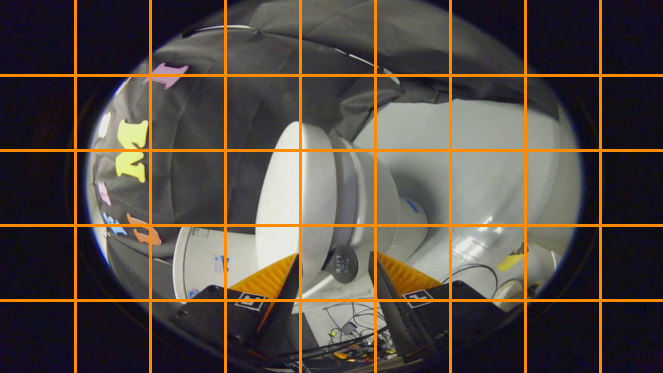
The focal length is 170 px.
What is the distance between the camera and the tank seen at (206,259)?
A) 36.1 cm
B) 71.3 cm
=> A)
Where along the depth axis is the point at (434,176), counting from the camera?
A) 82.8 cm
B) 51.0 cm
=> B)
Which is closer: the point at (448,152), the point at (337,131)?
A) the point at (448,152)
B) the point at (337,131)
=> A)
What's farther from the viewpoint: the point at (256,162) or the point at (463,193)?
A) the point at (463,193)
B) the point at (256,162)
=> B)
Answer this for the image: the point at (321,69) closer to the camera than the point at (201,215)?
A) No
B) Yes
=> B)
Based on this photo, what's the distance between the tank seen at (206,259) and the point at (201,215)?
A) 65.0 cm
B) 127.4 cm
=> A)
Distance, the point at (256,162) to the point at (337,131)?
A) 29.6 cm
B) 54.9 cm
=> B)
